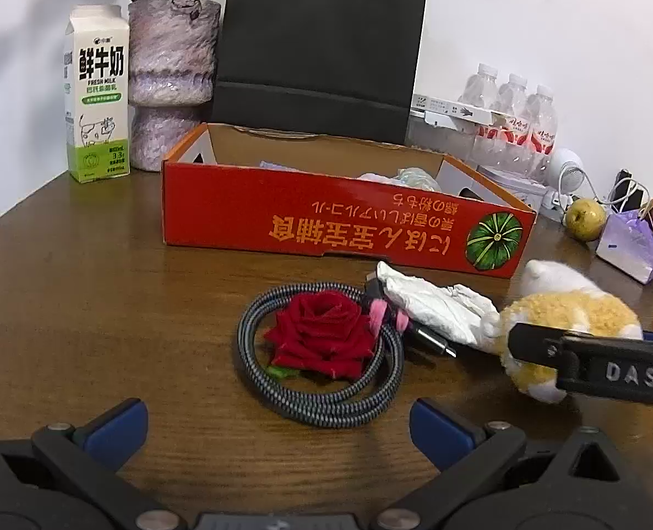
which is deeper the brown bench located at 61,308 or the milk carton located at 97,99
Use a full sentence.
Of the brown bench located at 61,308 and the milk carton located at 97,99, the one farther from the camera is the milk carton.
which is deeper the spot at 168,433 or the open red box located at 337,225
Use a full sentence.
Of the spot at 168,433 and the open red box located at 337,225, the one farther from the camera is the open red box located at 337,225.
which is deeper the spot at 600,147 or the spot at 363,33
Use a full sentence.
Of the spot at 600,147 and the spot at 363,33, the one farther from the camera is the spot at 600,147.
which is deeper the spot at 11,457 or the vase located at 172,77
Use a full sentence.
Of the spot at 11,457 and the vase located at 172,77, the one farther from the camera is the vase located at 172,77.
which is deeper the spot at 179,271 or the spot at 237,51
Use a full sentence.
Of the spot at 179,271 and the spot at 237,51, the one farther from the camera is the spot at 237,51.
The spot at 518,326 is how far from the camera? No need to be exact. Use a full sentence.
From the lens, the spot at 518,326 is about 0.19 m away.
